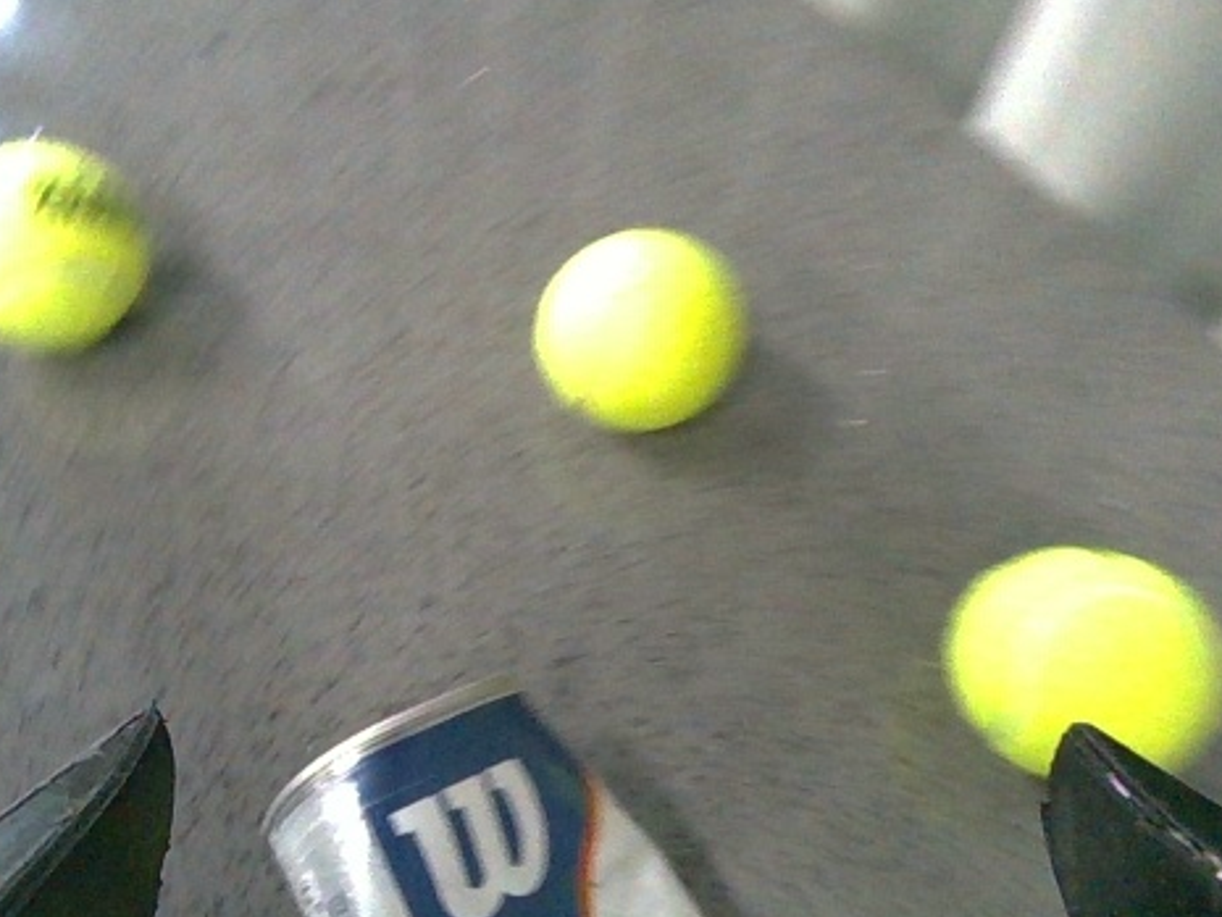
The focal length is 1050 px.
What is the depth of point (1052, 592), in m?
0.29
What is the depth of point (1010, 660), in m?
0.29
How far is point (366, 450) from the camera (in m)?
0.37
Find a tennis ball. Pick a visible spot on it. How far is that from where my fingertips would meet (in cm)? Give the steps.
Where the fingertips would meet: at (590, 749), depth ≈ 10.0 cm
Tennis ball: at (645, 311), depth ≈ 32.7 cm
Ahead = object depth − fingertip depth = 32.7 − 10.0 = 22.7 cm
Right of the fingertips ≈ 3.5 cm
Down from the fingertips ≈ -8.6 cm
Total distance = √(ahead² + right² + down²) = √(22.7² + 3.5² + (-8.6)²) = 24.5 cm
